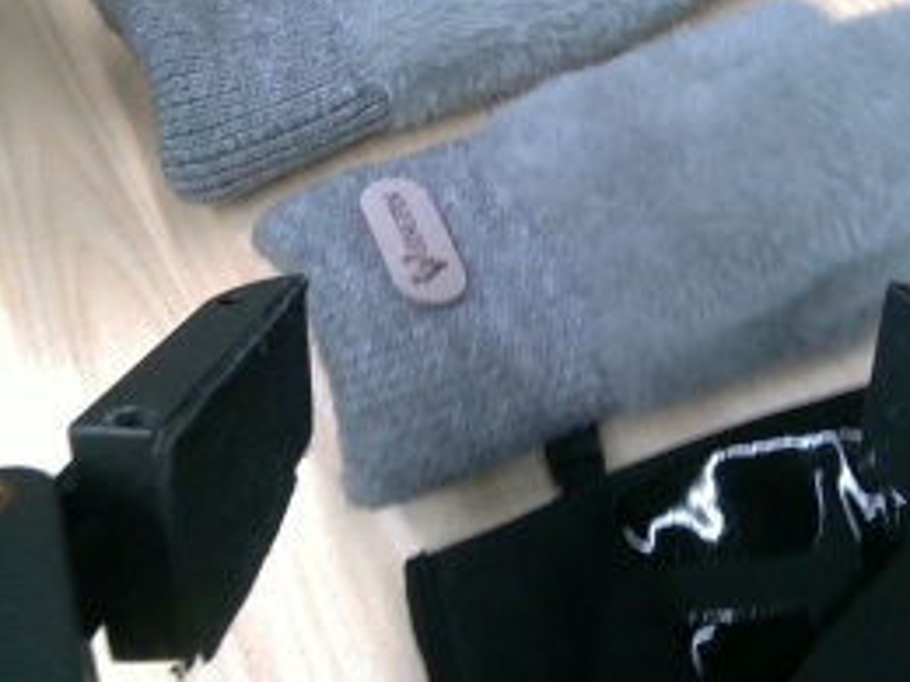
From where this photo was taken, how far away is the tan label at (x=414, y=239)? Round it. The tan label at (x=414, y=239) sits about 17 centimeters away.
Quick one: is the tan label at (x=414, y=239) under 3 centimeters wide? Yes
